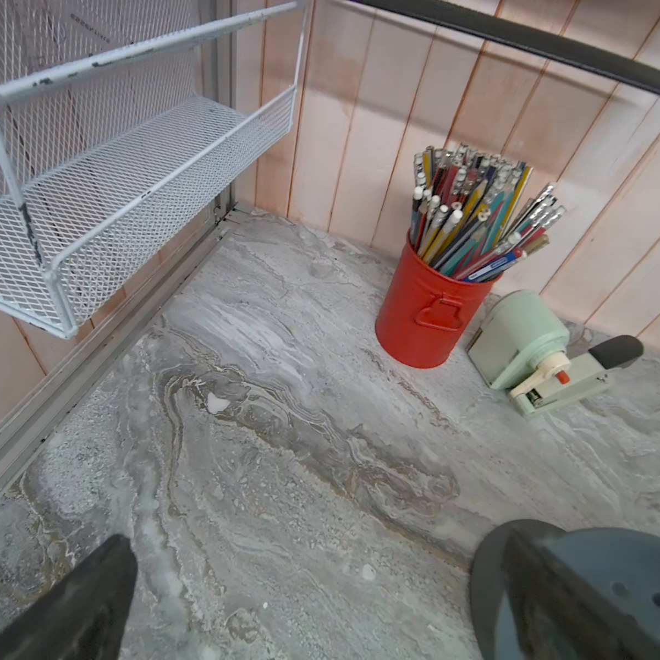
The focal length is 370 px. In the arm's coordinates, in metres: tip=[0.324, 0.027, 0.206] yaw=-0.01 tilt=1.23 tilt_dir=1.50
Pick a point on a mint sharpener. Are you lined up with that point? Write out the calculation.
Mint sharpener: pixel (527, 342)
Going straight down, the gripper lands at: (268, 641)
Offset right in the picture: about 0.214 m
Offset up in the picture: about 0.201 m
Picture right, in the arm's axes = (cos(yaw), sin(yaw)) = (cos(-0.01), sin(-0.01)) = (1.000, -0.010)
Picture up, in the arm's axes = (-sin(yaw), cos(yaw)) = (0.010, 1.000)
Move = offset right * picture right + offset up * picture up = 0.214 * (1.000, -0.010) + 0.201 * (0.010, 1.000) = (0.216, 0.199) m
Goal = tip + move = (0.324, 0.027) + (0.216, 0.199) = (0.540, 0.226) m
Distance to move = sqrt(0.216^2 + 0.199^2) = 0.294 m
Lined up (within 0.02 m)? 0.294 >= 0.02, so no
